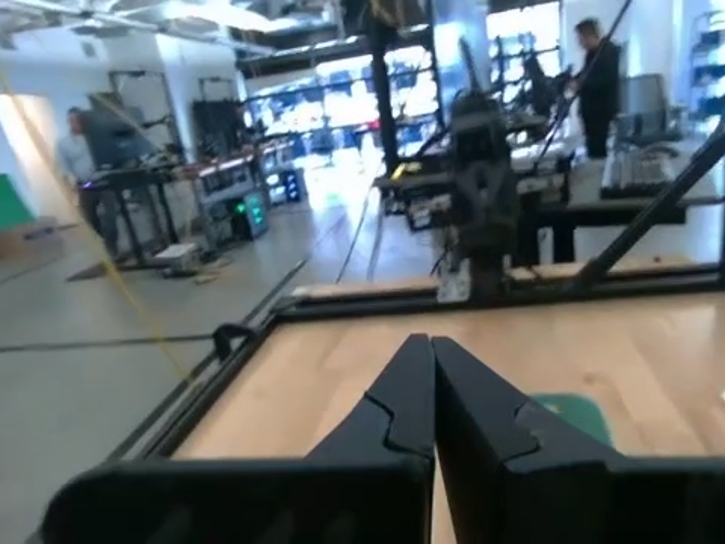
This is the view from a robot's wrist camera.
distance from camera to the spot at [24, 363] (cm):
289.2
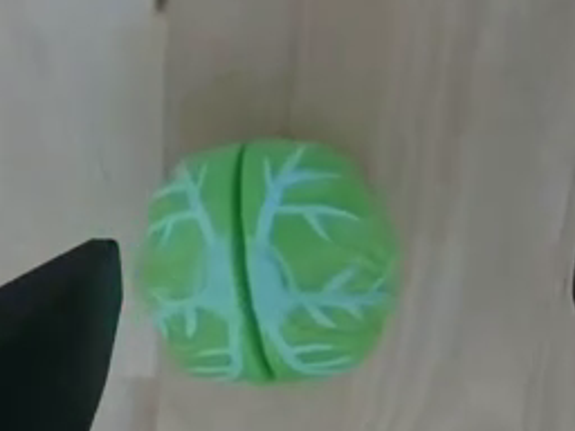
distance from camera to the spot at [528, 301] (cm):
17.1
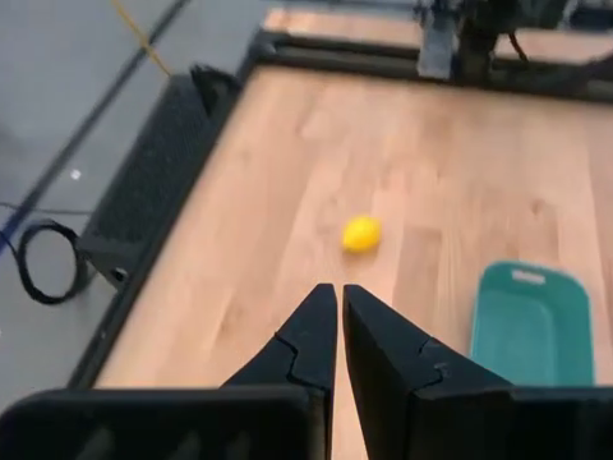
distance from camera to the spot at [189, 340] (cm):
46.4
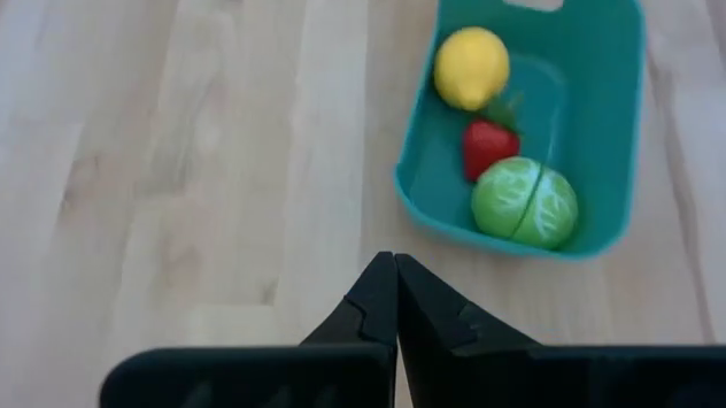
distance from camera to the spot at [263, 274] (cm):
21.1
